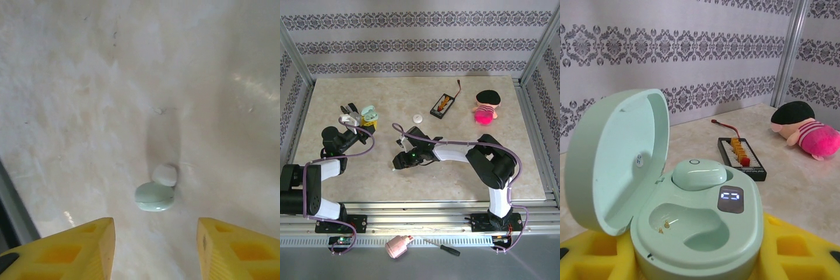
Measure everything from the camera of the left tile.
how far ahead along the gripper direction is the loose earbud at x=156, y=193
1.0 in
